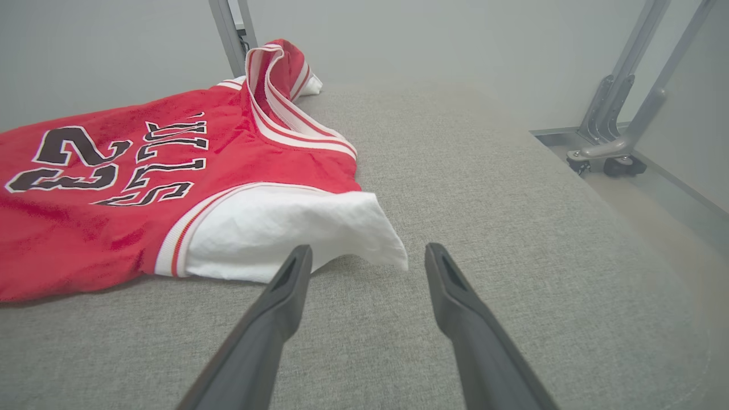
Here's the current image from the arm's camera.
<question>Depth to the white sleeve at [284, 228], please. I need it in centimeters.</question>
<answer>roughly 14.3 cm</answer>
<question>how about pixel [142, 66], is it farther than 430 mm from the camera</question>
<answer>yes</answer>
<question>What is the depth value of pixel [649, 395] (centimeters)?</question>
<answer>roughly 12.6 cm</answer>
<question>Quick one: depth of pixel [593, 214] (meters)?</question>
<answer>roughly 0.202 m</answer>
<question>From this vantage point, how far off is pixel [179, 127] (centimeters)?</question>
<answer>roughly 27.3 cm</answer>
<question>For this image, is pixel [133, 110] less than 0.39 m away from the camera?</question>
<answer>yes</answer>
